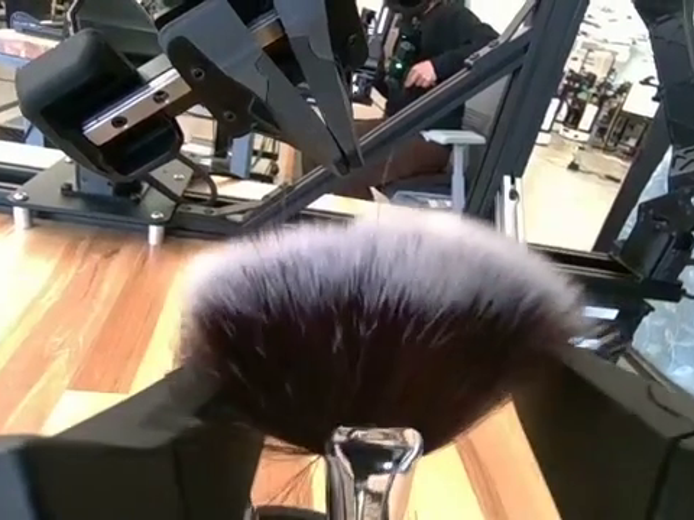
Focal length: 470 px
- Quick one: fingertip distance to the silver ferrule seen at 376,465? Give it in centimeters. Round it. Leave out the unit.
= 3
